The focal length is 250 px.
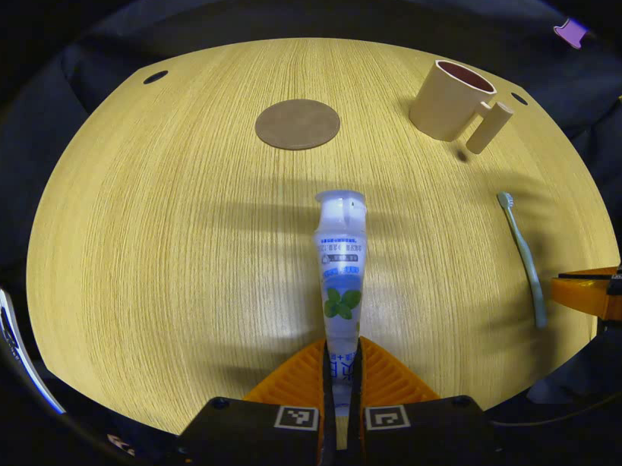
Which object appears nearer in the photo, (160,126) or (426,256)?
(426,256)

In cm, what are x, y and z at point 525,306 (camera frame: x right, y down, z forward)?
(22.4, 8.6, 17.0)

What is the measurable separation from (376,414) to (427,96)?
0.309 meters

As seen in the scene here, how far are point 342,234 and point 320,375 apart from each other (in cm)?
8.1

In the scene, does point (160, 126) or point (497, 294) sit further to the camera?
point (160, 126)

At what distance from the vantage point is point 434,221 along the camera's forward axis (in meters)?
0.203

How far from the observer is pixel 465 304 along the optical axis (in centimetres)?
17.3

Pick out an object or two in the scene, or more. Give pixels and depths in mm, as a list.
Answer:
- cup (446, 107): 201 mm
- white toothpaste tube (341, 262): 119 mm
- whole toothbrush (527, 261): 182 mm
- round brown coaster (297, 124): 242 mm

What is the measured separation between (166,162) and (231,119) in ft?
0.311

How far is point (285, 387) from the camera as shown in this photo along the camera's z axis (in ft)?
0.285

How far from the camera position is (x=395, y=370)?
0.314ft

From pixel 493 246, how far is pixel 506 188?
103 mm

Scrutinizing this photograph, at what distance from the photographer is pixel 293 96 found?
0.907ft

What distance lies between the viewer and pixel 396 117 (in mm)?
259

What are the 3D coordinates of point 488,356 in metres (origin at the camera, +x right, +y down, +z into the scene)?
(0.161, 0.131, 0.153)

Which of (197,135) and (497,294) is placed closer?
(497,294)

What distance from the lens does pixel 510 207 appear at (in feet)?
0.691

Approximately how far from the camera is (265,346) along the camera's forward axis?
16.3 centimetres
